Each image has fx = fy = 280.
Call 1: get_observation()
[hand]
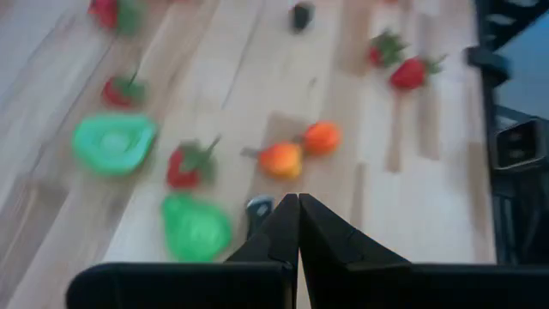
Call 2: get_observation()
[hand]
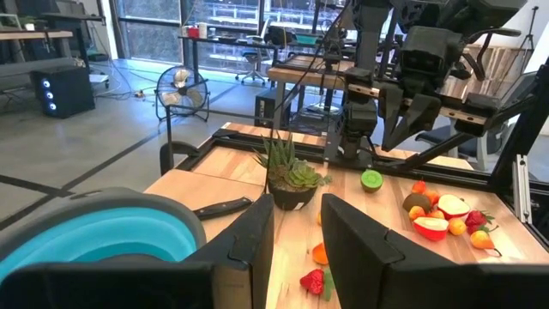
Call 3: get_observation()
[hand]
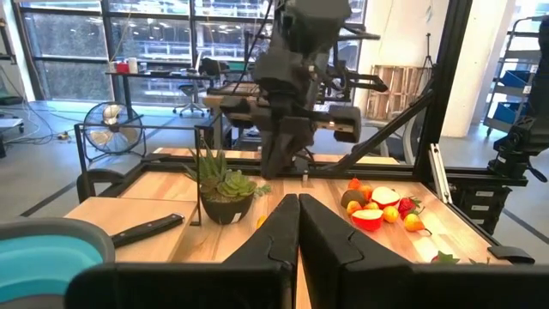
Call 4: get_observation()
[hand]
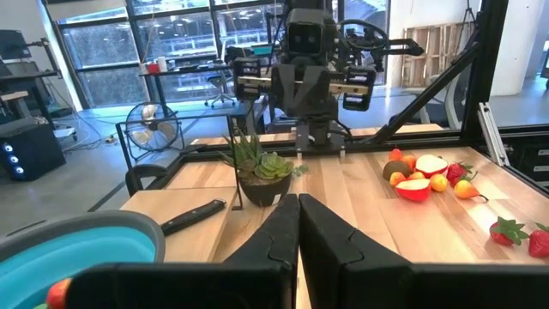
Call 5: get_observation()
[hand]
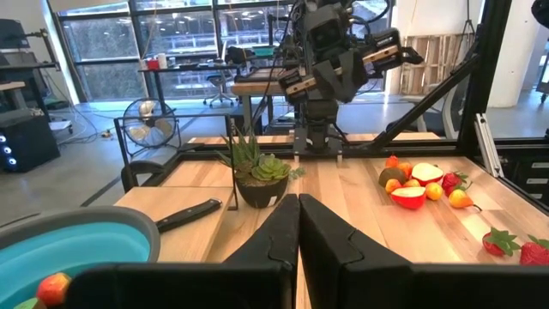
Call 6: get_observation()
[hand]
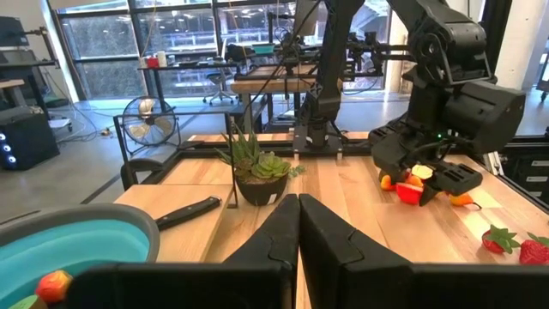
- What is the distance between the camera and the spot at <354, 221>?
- 464mm.
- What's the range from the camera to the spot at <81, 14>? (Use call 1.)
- 268mm.
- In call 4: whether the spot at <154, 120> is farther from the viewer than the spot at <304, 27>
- Yes.
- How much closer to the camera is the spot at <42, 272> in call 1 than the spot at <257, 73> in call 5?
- 2128mm.
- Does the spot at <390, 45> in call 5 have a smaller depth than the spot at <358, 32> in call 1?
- No.
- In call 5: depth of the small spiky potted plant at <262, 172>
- 506mm.
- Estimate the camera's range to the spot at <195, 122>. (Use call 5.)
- 3764mm.
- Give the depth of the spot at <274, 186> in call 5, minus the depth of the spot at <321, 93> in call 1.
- 210mm.
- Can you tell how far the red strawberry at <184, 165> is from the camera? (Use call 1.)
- 202mm.
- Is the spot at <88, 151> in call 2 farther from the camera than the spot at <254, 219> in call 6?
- Yes.
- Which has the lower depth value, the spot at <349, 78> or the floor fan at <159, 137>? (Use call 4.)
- The spot at <349, 78>.
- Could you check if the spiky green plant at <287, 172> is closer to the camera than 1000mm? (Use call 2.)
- Yes.
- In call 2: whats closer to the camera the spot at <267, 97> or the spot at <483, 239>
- The spot at <483, 239>.
